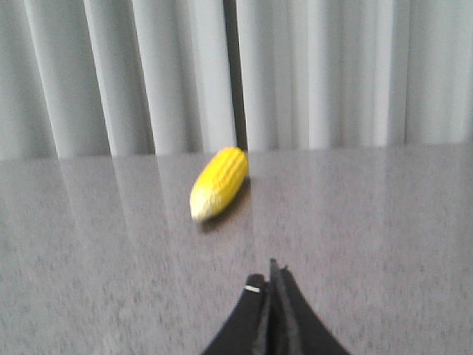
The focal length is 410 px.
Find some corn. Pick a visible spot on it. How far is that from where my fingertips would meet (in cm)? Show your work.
Where the fingertips would meet: pixel (274, 304), depth ≈ 11.7 cm
Corn: pixel (217, 184), depth ≈ 45.7 cm
Forward = object depth − fingertip depth = 45.7 − 11.7 = 34.0 cm
Right of the fingertips ≈ -5.5 cm
Down from the fingertips ≈ -3.9 cm
Total distance = √(forward² + right² + down²) = √(34.0² + (-5.5)² + (-3.9)²) = 34.7 cm
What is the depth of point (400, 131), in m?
0.722
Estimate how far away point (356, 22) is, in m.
0.668
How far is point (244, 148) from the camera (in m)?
0.766
